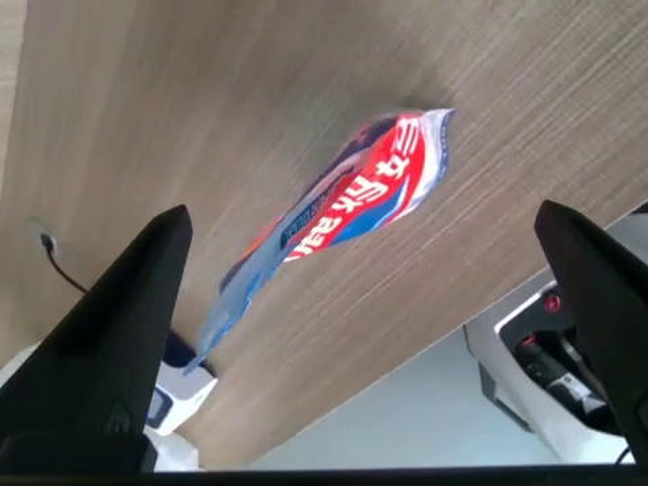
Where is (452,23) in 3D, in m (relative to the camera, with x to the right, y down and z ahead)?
(0.071, -0.121, 0.242)

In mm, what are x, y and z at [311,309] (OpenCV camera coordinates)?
(-11, 56, 371)

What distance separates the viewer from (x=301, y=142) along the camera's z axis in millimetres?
316

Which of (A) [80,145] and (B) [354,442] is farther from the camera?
(B) [354,442]

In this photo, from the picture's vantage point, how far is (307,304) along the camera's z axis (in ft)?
1.215

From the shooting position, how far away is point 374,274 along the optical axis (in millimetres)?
327

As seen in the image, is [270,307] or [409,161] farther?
[270,307]

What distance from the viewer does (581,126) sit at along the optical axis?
23.3 cm

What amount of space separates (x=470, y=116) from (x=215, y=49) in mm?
192

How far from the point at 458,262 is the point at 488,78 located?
0.115 metres

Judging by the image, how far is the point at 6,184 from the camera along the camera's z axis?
1.755ft

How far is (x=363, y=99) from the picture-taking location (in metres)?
0.282

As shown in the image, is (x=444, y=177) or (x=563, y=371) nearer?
(x=444, y=177)

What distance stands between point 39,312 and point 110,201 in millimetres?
299

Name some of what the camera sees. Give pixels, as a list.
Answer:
- pouch (348, 203)

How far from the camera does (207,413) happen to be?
1.686 ft

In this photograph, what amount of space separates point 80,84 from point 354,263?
31.3cm

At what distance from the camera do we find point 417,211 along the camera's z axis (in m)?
0.292
